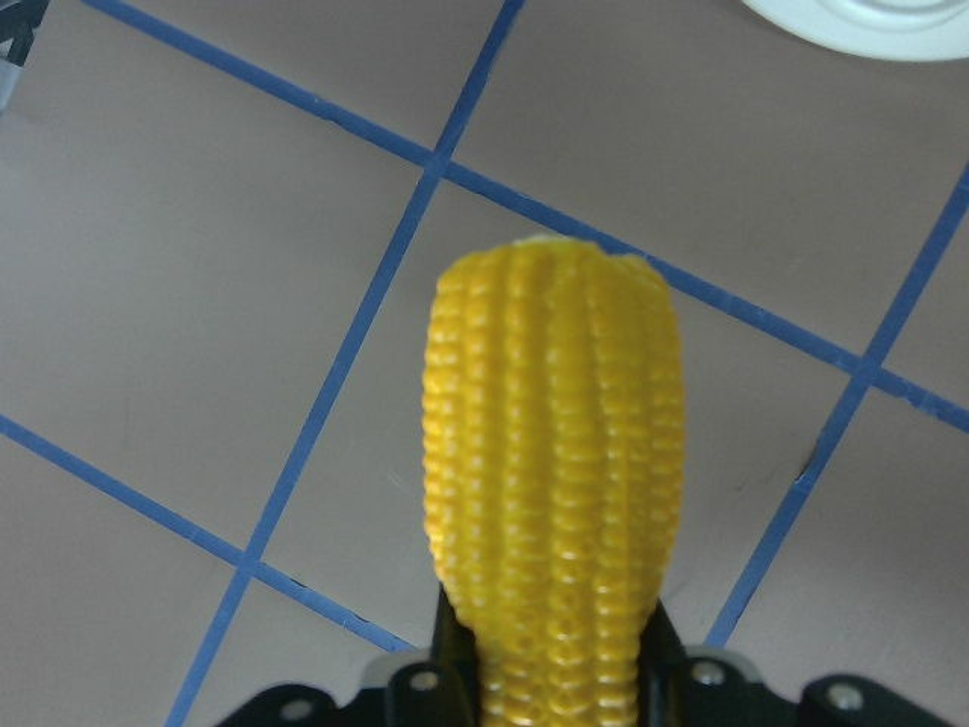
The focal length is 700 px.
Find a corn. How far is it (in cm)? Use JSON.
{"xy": [553, 390], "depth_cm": 12.9}
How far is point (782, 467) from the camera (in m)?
0.348
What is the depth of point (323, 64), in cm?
36.6
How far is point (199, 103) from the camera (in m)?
0.375
